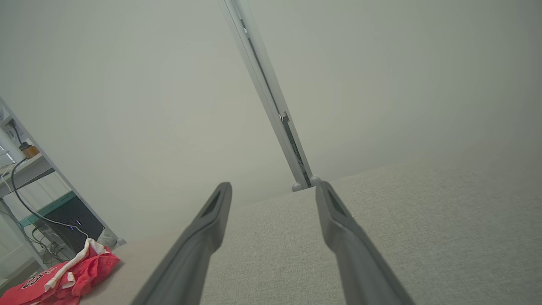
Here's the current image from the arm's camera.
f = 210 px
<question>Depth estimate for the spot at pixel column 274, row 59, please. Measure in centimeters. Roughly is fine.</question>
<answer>63</answer>
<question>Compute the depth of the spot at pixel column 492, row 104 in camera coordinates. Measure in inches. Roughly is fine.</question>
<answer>23</answer>
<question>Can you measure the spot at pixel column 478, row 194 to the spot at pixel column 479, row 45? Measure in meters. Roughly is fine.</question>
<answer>0.53</answer>
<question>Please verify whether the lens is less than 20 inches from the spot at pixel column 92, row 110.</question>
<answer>no</answer>
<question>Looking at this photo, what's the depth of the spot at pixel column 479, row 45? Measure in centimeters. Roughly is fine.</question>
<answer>53</answer>
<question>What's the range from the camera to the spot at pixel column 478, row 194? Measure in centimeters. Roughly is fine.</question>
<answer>28</answer>
